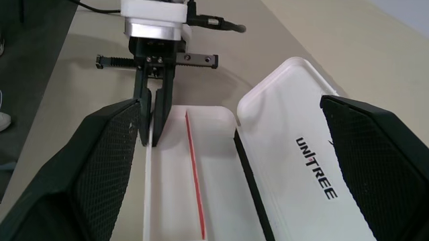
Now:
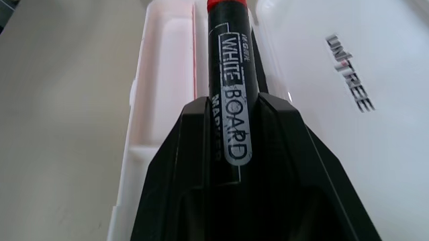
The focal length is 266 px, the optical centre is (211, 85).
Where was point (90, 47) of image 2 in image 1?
hidden
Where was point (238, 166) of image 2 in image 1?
out of view
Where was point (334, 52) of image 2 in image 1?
[302, 149]
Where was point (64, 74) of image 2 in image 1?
hidden
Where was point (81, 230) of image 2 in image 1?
out of view
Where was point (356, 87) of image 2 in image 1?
[322, 179]
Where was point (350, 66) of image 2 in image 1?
[315, 162]
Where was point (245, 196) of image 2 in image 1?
out of view
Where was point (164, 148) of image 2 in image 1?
on the gripper
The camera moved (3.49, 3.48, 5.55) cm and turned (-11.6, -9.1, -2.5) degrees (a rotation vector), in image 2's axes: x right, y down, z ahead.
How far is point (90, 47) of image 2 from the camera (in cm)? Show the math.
In image 1: hidden, so can't triangulate
Depth by eye ≈ 21.3 cm
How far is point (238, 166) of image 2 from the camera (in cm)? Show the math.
In image 1: out of view, so can't triangulate
Depth by eye ≈ 7.6 cm
